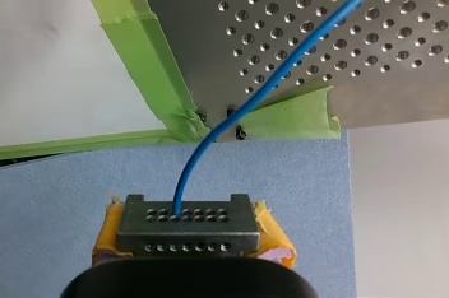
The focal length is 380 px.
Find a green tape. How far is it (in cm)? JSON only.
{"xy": [296, 119], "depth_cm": 32.7}
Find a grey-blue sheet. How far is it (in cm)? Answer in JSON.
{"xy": [8, 229], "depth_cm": 56.3}
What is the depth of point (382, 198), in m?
0.488
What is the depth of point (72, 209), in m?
0.523
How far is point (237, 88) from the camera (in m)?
0.324
